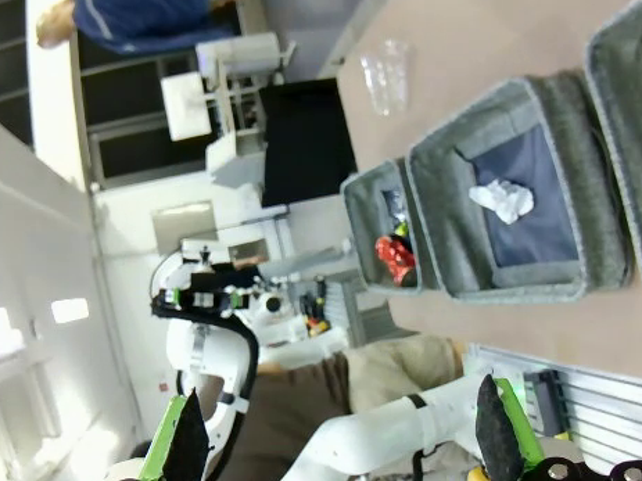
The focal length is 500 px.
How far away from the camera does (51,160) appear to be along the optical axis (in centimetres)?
543.3

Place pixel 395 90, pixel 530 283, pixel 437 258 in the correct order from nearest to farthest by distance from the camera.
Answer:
1. pixel 530 283
2. pixel 437 258
3. pixel 395 90

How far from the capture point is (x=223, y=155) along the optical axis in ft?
8.890

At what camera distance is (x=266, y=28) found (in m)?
5.835

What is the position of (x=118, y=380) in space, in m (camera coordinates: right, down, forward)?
(-2.170, 1.486, 4.994)

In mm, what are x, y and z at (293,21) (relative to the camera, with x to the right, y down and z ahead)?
(-272, -2231, 4831)

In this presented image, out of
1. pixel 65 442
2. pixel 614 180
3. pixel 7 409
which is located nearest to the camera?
pixel 614 180

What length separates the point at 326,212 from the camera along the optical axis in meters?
4.694

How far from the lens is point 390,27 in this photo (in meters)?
0.837

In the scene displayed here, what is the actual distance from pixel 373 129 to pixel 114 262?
521.9 cm

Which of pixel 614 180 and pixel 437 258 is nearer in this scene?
pixel 614 180

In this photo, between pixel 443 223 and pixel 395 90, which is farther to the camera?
pixel 395 90

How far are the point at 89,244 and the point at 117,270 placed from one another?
47.5 cm

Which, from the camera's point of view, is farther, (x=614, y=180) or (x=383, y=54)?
(x=383, y=54)

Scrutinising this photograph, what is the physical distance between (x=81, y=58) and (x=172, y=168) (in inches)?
80.97

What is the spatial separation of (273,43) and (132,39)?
306.7 centimetres

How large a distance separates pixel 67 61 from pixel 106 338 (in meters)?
3.512

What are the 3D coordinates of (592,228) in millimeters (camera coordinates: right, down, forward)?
(248, -14, 418)

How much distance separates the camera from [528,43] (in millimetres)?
514

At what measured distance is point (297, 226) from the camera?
546.3 cm

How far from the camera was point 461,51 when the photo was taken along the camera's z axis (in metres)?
0.650

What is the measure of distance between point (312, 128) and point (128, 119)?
13.338 feet

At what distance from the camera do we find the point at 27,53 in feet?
17.577
